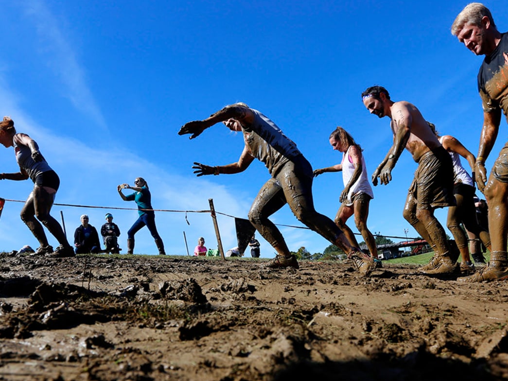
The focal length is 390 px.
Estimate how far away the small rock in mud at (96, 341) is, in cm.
185.4
